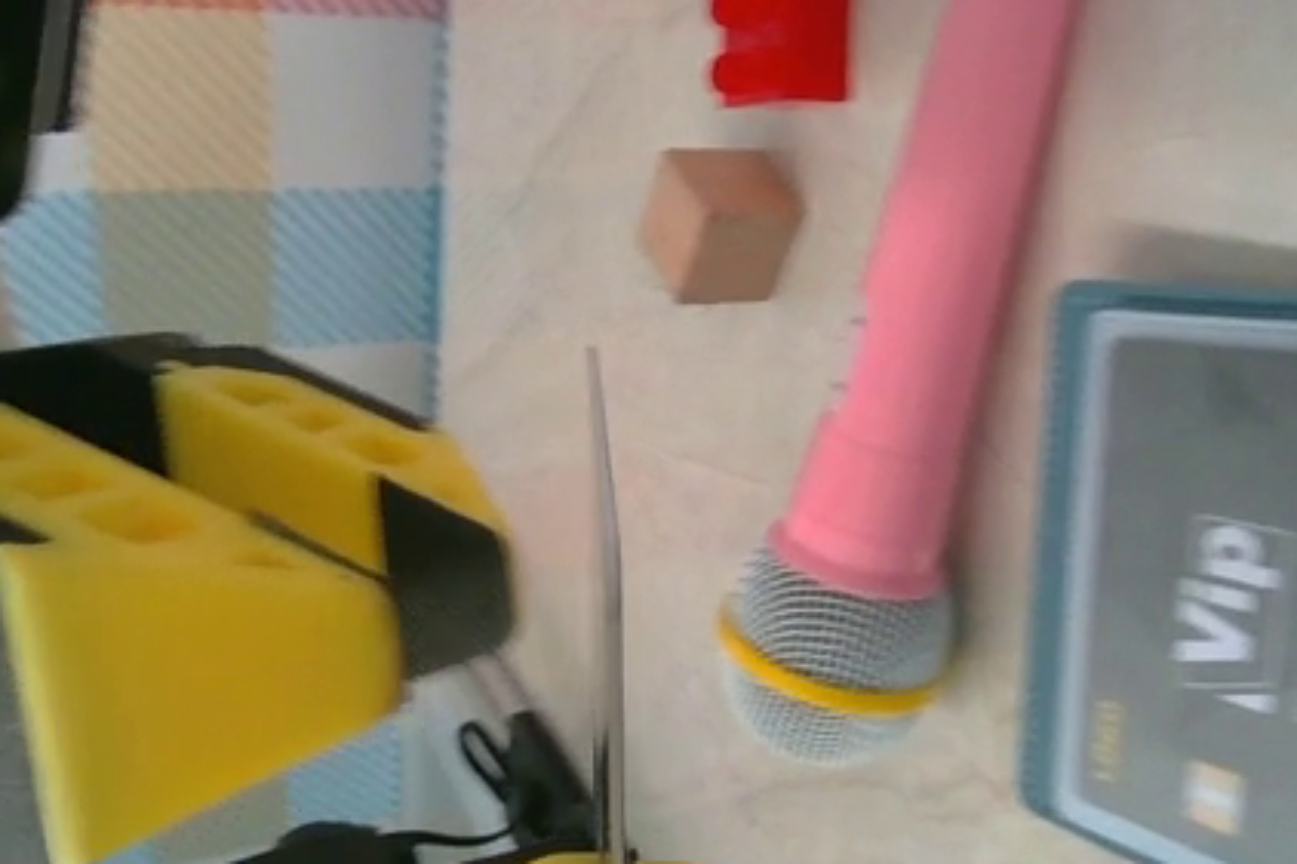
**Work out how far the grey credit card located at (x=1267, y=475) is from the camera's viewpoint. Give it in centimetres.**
18.5 centimetres

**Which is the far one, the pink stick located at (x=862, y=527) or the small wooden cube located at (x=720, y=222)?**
the small wooden cube

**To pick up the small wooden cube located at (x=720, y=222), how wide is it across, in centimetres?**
4.2 centimetres

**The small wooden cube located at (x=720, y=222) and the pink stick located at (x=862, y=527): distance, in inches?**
3.8 inches

